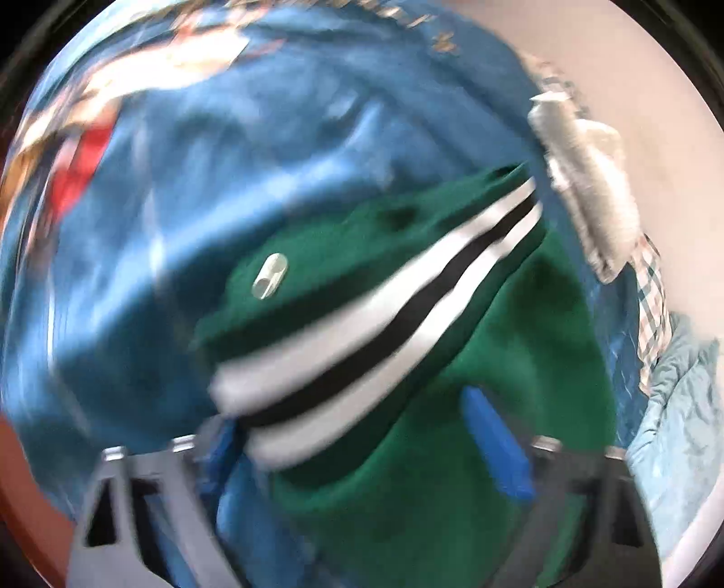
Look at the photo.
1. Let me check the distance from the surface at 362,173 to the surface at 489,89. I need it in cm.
34.3
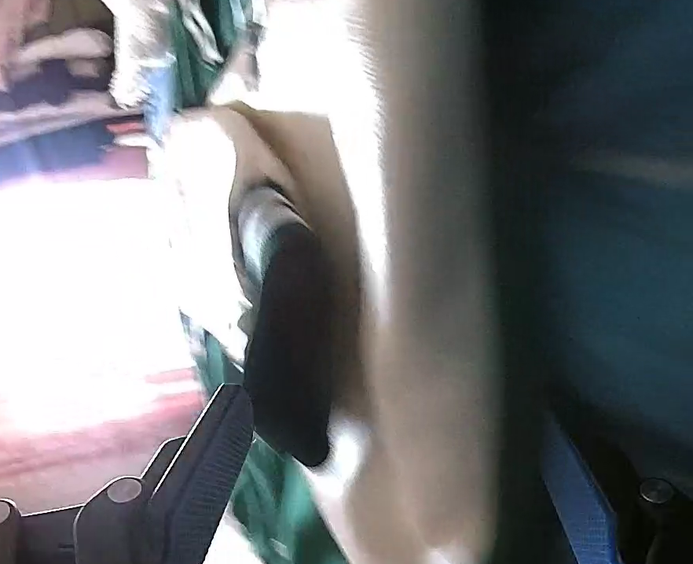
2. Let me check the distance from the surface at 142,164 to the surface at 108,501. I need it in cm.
215.5
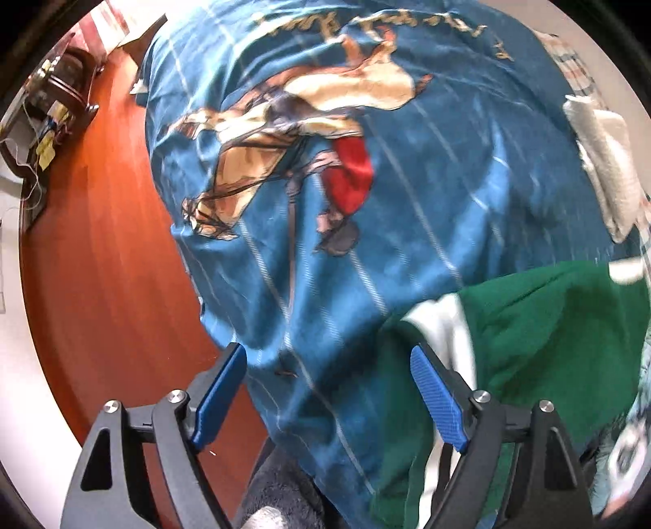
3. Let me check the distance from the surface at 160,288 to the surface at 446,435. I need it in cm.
56.1
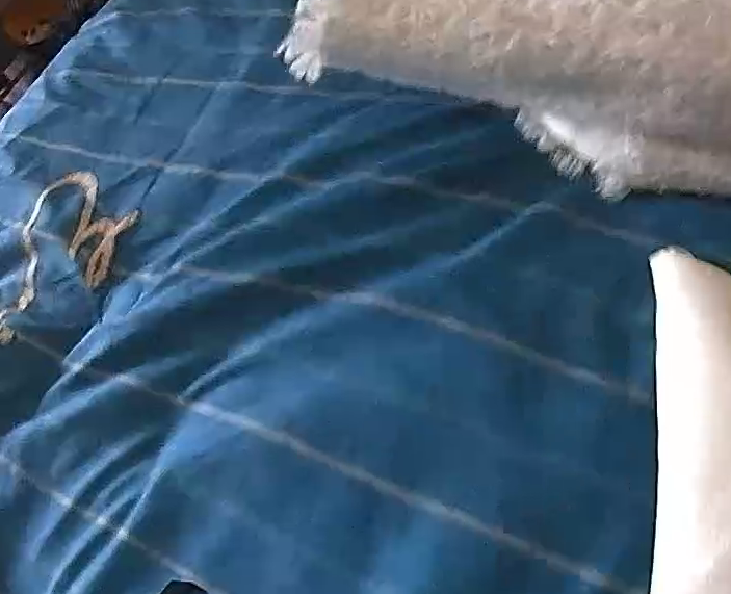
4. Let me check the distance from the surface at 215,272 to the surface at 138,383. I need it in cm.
6.4
